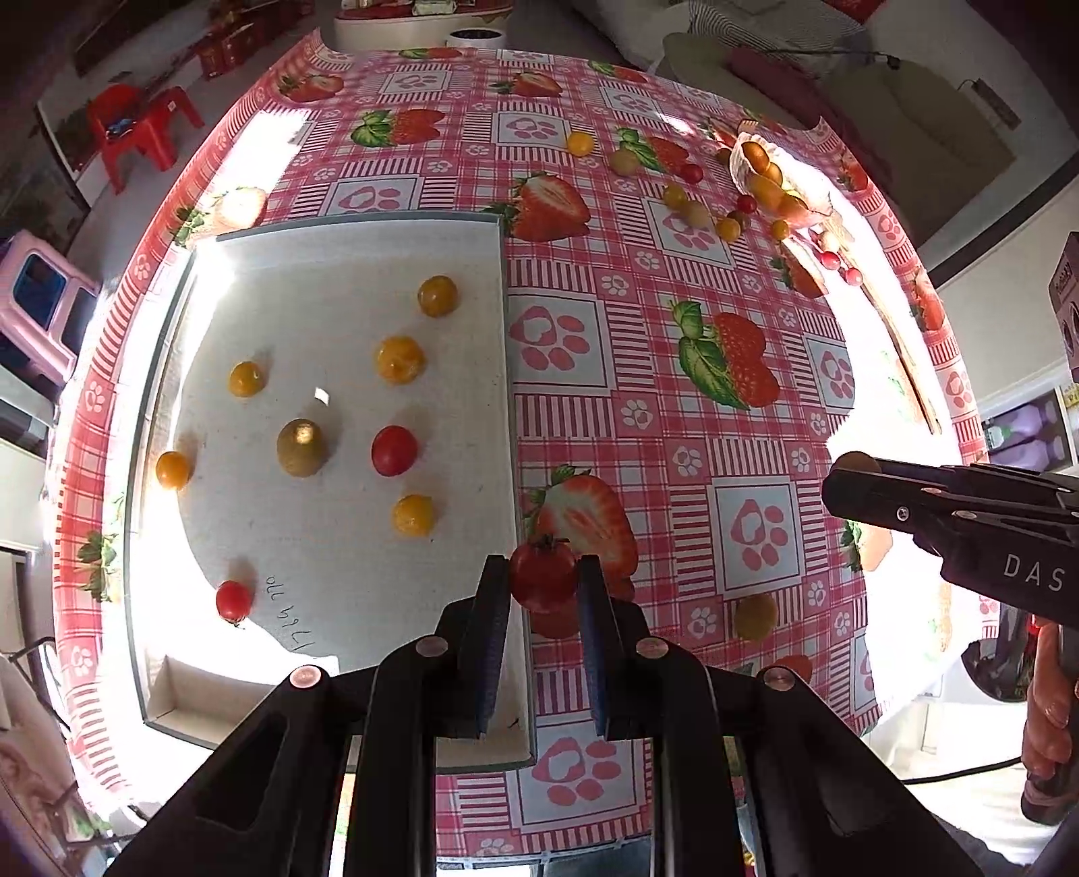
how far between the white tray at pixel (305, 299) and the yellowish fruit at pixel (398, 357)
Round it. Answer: I get 9 centimeters.
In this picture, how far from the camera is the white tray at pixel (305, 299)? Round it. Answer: About 21 centimeters from the camera.
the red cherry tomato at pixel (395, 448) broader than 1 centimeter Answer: yes
